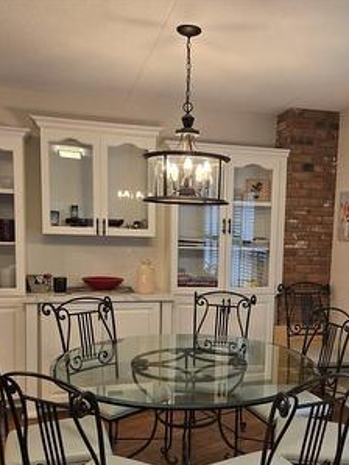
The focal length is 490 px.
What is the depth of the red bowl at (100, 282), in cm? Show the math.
Edges: (82, 281), (123, 281)
Real span ≈ 34.3 cm
Span in the image = 123 - 82 = 41 px
Distance = focal length · real span / span in the image = 490 · 34.3 / 41 = 409.9 cm
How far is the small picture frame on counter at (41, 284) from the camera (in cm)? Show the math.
Edges: (25, 283), (53, 283)
Real span ≈ 22.5 cm
Span in the image = 53 - 25 = 28 px
Distance = focal length · real span / span in the image = 490 · 22.5 / 28 = 393.8 cm
